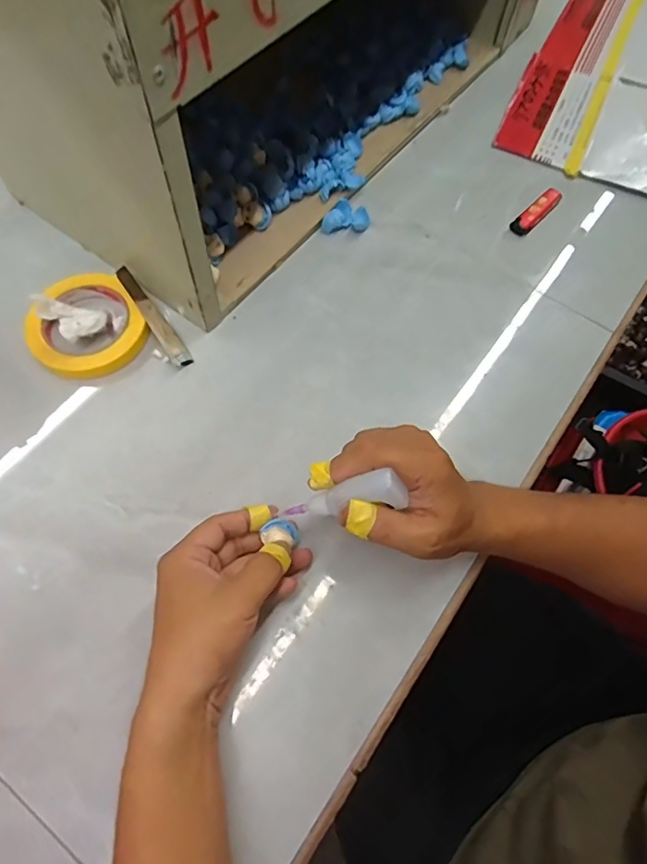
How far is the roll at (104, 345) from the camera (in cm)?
48.9
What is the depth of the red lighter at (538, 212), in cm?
57.6
